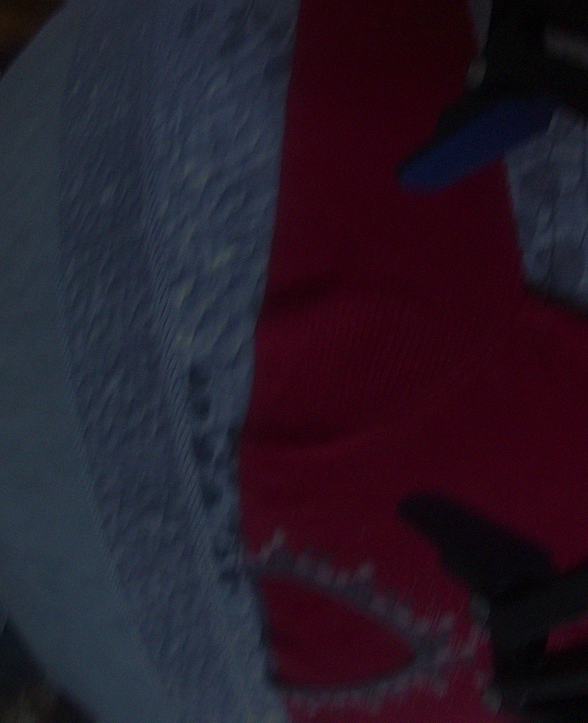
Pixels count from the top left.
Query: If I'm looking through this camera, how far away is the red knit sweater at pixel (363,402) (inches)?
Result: 8.1 inches
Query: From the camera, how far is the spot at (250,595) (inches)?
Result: 10.9 inches
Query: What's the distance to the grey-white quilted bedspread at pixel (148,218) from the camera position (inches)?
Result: 10.4 inches
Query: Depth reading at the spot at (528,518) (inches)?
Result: 6.6 inches
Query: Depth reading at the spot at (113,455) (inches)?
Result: 13.0 inches
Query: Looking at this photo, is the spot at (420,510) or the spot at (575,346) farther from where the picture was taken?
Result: the spot at (575,346)
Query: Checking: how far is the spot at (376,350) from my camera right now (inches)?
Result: 7.8 inches
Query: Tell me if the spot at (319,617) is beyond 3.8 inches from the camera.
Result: yes
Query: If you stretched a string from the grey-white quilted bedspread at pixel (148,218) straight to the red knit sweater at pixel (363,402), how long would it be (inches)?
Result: 8.4 inches
